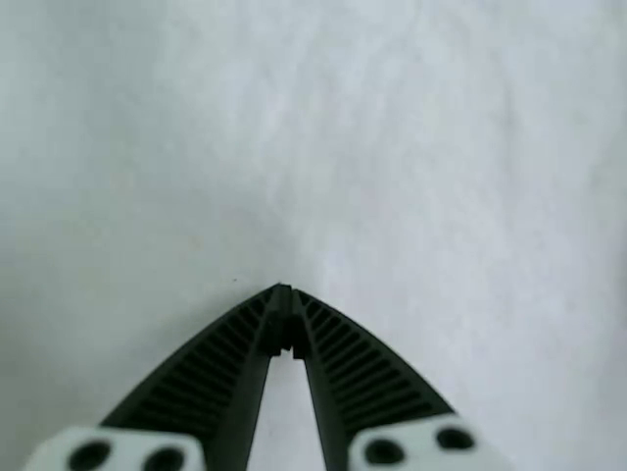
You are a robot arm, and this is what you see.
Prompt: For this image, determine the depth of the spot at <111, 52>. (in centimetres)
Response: Around 13.4 centimetres.

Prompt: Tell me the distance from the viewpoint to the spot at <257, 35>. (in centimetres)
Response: Around 12.9 centimetres.

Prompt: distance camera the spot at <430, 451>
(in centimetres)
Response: Around 7.1 centimetres.

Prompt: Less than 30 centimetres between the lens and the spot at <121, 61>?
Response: Yes.

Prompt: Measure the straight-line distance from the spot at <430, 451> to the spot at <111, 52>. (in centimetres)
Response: Around 13.5 centimetres.

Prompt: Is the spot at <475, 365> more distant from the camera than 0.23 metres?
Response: No.

